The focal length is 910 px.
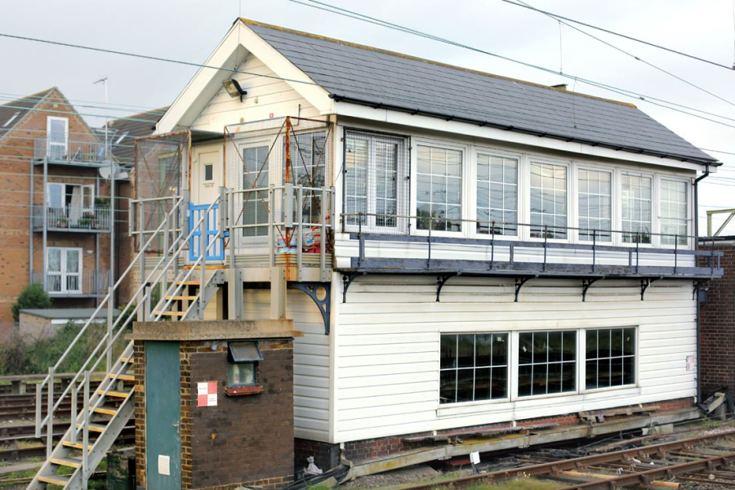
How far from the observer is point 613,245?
18.1m

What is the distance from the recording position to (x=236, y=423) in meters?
11.7

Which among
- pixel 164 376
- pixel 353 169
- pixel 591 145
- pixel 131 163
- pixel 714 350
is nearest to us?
pixel 164 376

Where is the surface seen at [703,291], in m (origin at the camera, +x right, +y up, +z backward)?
(7.43, -1.04, -20.20)

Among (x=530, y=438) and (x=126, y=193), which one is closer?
(x=530, y=438)

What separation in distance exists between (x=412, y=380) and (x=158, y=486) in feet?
14.1

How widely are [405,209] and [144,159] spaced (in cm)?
466

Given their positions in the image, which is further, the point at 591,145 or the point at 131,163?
the point at 131,163

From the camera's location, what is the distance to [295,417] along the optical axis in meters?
13.7

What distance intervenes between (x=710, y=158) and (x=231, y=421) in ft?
41.3

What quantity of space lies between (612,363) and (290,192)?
330 inches

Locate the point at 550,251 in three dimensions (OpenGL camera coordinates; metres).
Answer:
(3.34, -0.13, -16.66)

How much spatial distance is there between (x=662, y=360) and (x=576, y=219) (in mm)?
3957

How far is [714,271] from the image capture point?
19.4 metres

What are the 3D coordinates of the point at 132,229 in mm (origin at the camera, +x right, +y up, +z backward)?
(-3854, 248, -14992)

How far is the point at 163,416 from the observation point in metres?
11.7

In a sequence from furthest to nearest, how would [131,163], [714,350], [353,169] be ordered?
[131,163]
[714,350]
[353,169]

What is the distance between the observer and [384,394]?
45.1ft

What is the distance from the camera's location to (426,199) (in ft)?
48.4

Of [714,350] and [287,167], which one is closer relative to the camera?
[287,167]

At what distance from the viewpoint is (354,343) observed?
1331 cm

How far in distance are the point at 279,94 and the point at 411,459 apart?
600cm

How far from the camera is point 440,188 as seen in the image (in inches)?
589
